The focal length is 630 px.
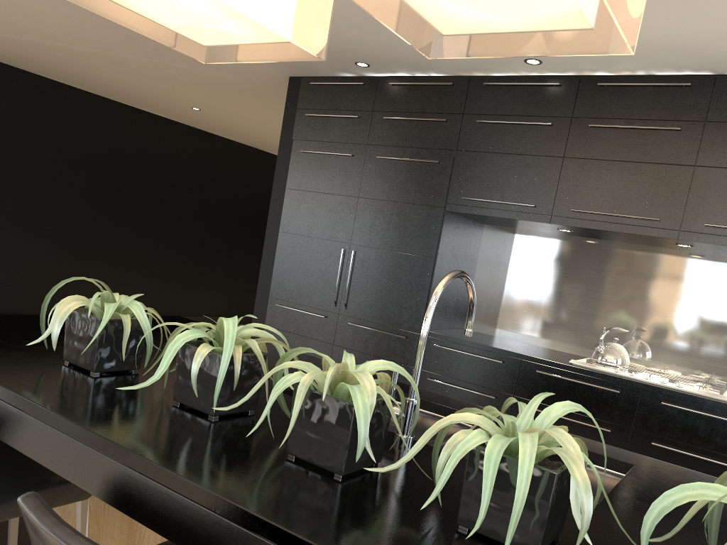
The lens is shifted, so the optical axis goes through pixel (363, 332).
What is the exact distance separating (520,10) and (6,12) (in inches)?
181

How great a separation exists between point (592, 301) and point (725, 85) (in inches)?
60.8

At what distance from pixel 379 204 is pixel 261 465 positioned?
3511 mm

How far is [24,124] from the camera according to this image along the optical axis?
668 centimetres

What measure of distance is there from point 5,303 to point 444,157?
17.5 ft

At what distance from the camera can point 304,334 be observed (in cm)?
486

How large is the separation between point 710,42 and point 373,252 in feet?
7.67

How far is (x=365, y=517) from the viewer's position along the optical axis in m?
1.03

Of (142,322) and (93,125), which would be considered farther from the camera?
(93,125)

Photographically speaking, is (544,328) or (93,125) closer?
(544,328)

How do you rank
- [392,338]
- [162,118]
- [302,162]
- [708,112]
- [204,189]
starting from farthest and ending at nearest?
[204,189] > [162,118] > [302,162] > [392,338] > [708,112]

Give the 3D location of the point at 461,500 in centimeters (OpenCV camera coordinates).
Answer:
(16, 28, 104)

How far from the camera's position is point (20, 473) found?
171 cm

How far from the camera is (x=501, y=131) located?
3.97 metres

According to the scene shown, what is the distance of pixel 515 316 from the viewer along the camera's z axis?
465 centimetres

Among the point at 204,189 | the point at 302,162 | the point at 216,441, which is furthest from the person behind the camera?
the point at 204,189

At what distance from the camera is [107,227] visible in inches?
305

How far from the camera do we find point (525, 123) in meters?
3.86

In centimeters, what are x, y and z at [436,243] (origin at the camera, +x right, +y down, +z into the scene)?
(49, -60, 423)

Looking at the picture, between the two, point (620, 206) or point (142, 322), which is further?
point (620, 206)

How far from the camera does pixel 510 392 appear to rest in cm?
396

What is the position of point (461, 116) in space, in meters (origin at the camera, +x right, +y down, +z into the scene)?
(0.64, -1.42, 4.12)

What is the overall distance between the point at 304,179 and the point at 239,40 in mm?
2891
